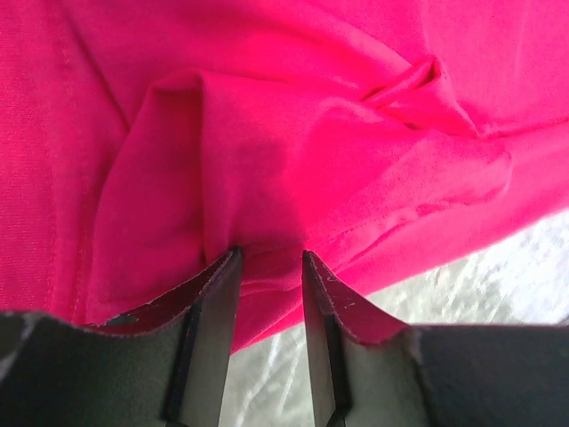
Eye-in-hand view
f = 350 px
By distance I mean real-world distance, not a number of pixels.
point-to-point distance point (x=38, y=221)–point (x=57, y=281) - 2 centimeters
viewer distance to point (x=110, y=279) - 12 centimeters
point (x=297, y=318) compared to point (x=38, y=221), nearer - point (x=38, y=221)
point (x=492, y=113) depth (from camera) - 21 centimeters
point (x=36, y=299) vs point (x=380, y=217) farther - point (x=380, y=217)
